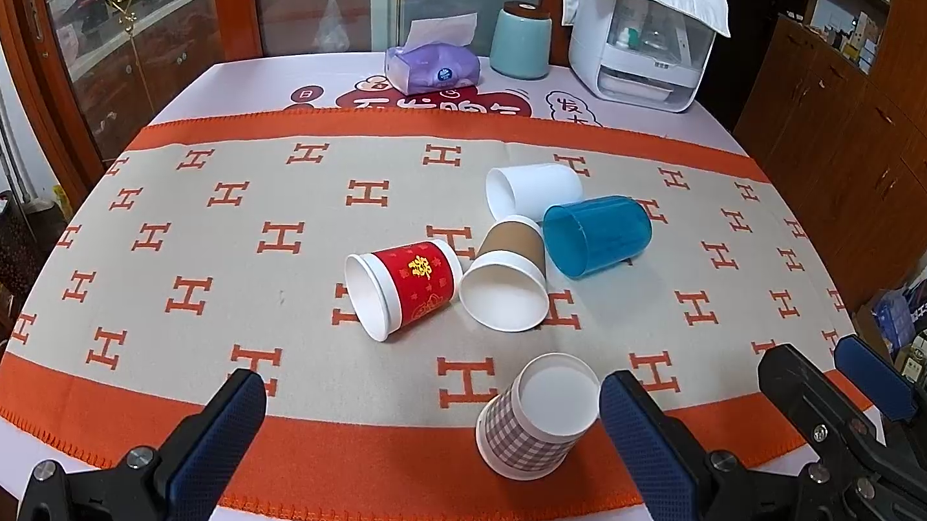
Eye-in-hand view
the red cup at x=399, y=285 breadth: 57 mm
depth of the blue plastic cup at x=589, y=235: 333 mm
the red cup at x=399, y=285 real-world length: 94 mm
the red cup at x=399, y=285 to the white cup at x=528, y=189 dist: 173 mm
